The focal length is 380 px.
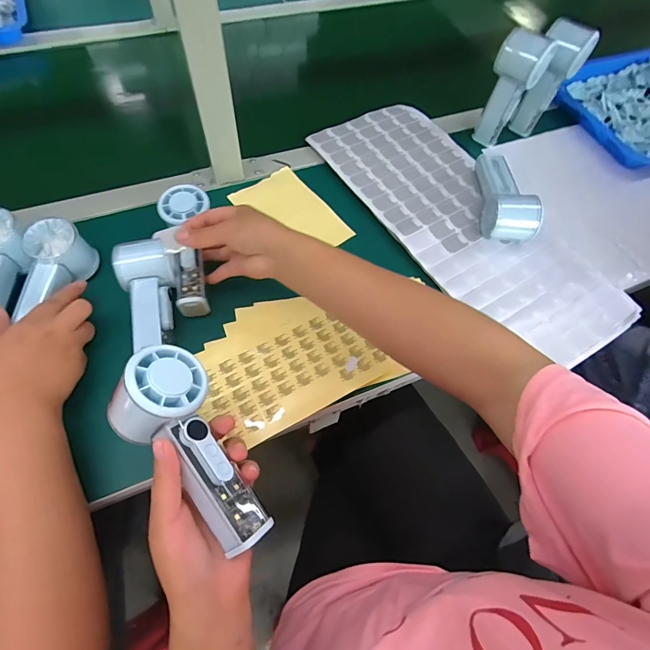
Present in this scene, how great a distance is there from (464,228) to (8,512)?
0.56 meters

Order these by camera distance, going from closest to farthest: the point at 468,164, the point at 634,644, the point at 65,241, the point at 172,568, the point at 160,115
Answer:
the point at 634,644
the point at 172,568
the point at 65,241
the point at 468,164
the point at 160,115

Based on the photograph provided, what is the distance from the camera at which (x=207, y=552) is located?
26.2 cm

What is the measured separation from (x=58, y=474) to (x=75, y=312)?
153 millimetres

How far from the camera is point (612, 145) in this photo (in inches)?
24.63

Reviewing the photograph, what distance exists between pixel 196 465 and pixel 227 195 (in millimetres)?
398

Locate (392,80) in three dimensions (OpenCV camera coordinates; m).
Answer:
(0.190, -0.686, 1.068)

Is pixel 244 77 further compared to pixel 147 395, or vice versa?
pixel 244 77

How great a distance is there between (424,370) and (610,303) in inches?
12.24

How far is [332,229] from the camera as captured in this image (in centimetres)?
52.9

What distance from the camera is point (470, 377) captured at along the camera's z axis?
0.32 m

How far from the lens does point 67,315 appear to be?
1.221 ft

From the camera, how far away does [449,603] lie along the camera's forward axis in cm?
25.9

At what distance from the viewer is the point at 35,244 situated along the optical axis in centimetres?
41.2

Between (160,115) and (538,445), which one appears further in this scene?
(160,115)

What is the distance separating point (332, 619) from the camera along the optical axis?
40.4 centimetres

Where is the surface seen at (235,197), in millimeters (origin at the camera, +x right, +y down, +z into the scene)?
(-128, -181, 541)

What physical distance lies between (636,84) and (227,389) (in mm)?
949

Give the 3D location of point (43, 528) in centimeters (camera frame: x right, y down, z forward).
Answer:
(-21.5, 15.6, 29.1)

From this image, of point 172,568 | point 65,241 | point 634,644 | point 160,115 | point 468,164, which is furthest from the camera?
point 160,115

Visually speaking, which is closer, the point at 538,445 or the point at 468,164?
the point at 538,445

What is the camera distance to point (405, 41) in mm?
985

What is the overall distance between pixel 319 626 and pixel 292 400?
0.25 metres
